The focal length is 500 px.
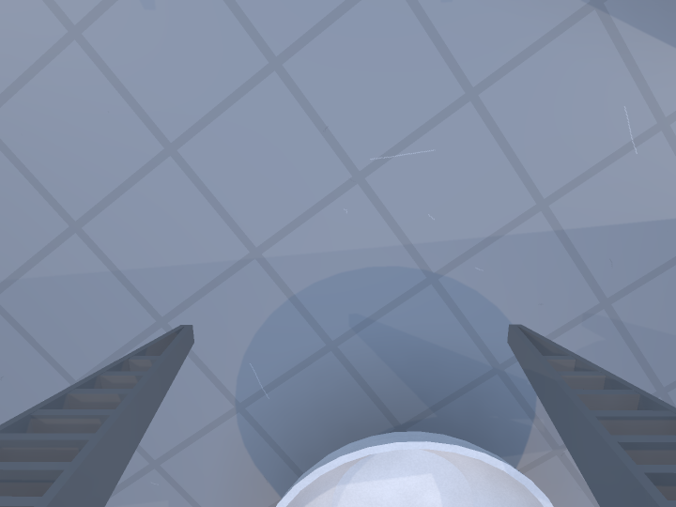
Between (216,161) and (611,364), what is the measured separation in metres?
0.171

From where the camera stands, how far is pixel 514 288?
19.1 centimetres

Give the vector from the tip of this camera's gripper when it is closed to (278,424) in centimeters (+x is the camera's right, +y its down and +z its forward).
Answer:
(-2.8, 5.0, 7.6)

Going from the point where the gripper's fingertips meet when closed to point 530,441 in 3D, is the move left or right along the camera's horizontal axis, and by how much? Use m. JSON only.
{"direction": "right", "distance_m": 0.078}

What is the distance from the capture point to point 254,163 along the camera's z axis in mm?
179

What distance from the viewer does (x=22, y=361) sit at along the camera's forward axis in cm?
20.3

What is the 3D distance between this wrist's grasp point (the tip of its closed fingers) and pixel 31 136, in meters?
0.135

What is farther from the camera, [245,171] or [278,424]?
[278,424]

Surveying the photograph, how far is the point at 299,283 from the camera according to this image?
0.192 meters

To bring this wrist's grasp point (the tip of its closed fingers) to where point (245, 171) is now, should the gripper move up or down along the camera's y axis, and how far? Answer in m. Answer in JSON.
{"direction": "up", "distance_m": 0.051}

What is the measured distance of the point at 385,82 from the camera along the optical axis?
6.71 inches

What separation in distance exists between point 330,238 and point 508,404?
10.0cm

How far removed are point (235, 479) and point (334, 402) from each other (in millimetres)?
58

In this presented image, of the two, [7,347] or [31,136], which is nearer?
[31,136]

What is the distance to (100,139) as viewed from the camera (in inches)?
6.98

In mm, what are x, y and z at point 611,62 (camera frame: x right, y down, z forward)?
(91, -64, 168)

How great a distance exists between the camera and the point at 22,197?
0.184 metres

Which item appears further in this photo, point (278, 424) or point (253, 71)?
point (278, 424)

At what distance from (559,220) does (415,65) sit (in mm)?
76

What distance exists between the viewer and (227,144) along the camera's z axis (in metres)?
0.177

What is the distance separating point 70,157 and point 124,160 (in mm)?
19

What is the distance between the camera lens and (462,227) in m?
0.185

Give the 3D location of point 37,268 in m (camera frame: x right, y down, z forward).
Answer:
(-0.114, 0.006, 0.191)

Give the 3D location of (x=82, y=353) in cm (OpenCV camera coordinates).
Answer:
(-10.2, 4.0, 20.1)

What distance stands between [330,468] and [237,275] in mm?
77
